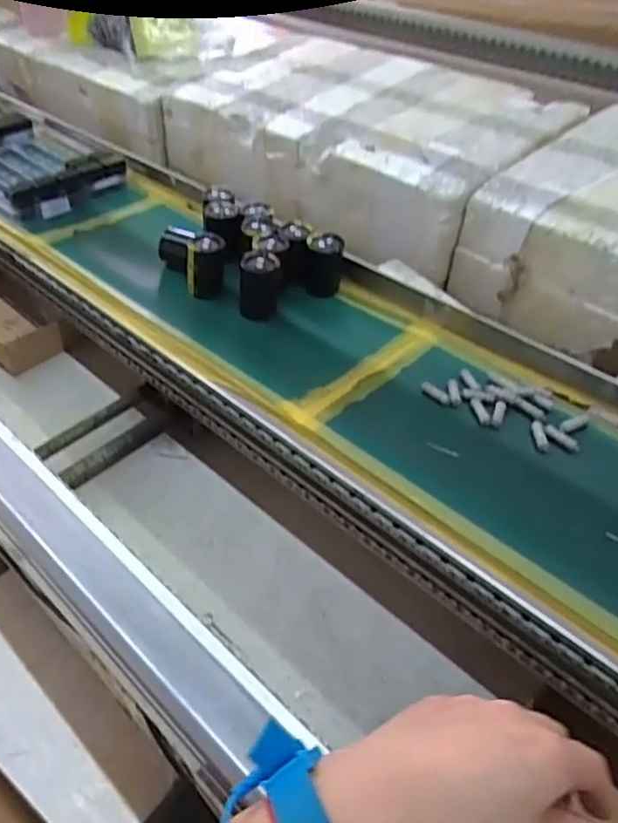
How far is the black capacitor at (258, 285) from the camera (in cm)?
60.9
